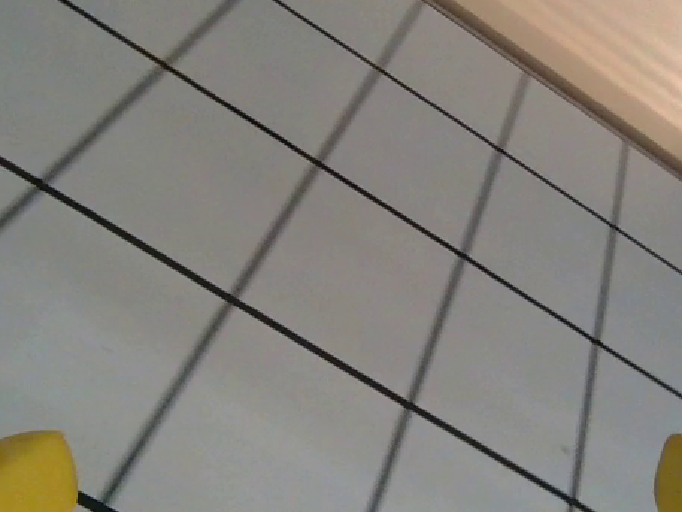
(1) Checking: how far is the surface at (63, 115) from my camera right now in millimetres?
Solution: 287 millimetres.
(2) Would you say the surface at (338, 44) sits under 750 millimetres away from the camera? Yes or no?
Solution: Yes.
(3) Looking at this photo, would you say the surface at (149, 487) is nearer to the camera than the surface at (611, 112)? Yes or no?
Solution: Yes.
